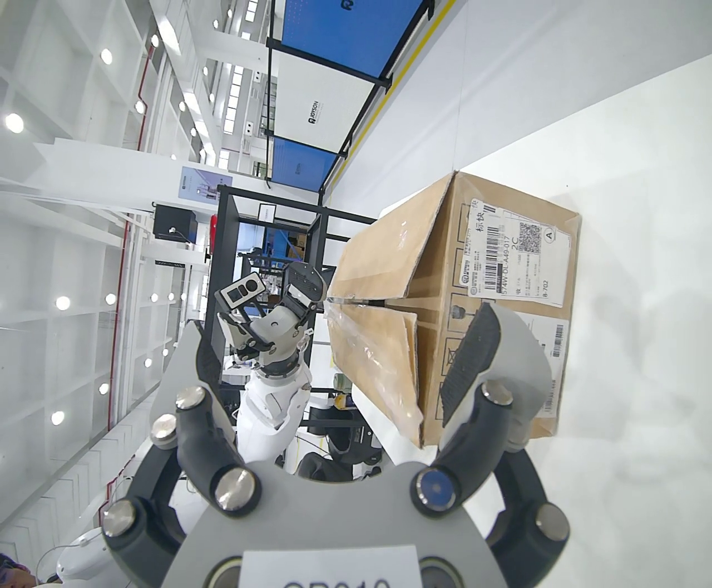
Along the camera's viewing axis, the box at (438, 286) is 0.232 metres out.
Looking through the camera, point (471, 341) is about 0.091 metres away.
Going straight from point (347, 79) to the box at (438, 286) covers 3.122 metres.
